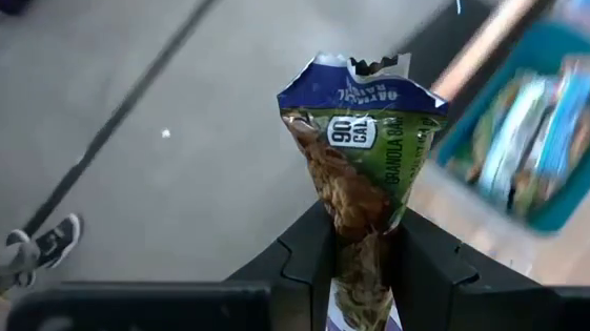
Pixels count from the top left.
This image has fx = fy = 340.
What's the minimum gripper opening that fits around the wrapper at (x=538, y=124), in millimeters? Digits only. 103
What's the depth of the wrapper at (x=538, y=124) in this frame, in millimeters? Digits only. 351
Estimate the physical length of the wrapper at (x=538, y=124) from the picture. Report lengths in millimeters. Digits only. 172
